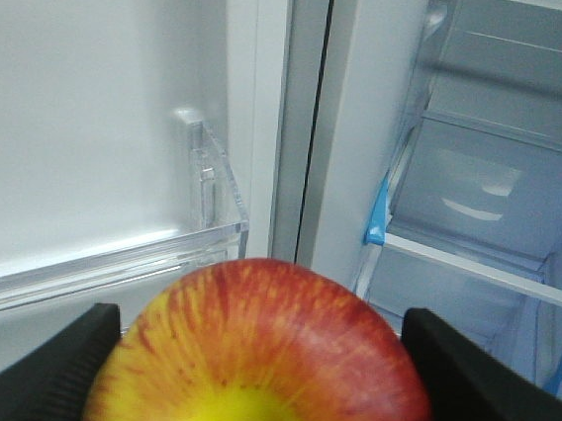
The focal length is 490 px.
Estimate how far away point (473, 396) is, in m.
0.084
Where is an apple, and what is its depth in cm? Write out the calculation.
Location: (255, 368)
Opposite edges: (103, 365), (413, 365)
Size in pixels = 413 - 103 = 310 px
True size ≈ 6.0 cm
Distance = focal length × true size / size in pixels = 490 × 6.0 / 310 = 9.5 cm
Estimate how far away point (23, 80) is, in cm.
21.1
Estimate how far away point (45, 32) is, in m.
0.194
